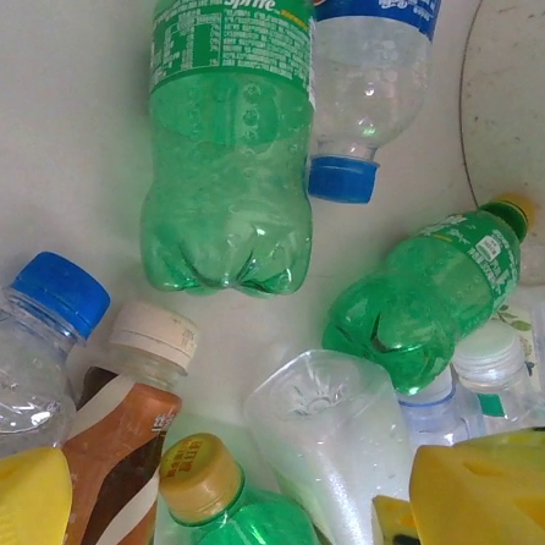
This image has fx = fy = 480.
[request] how far up or down should you move the gripper, in its own frame, to line up on the yellow-capped green bottle at x=249, y=539 (centimeters)? Use a full sentence.
[reply] For the arm to point straight at the yellow-capped green bottle at x=249, y=539, its up/down shift in the gripper's own frame is 9.1 centimetres down.
[request] Checking: how far is the brown-labelled bottle at x=126, y=453 from my camera right now (centimeters)? Use a full sentence.
[reply] The brown-labelled bottle at x=126, y=453 appears at a camera distance of 15.7 centimetres.
[request] How far ahead, along the approach direction, is the yellow-capped green bottle at x=249, y=539 from the gripper fingers (centimeters)? Use a full sentence.
[reply] Looking down the gripper's axis, the fingertips are behind the yellow-capped green bottle at x=249, y=539 by 5.4 centimetres.
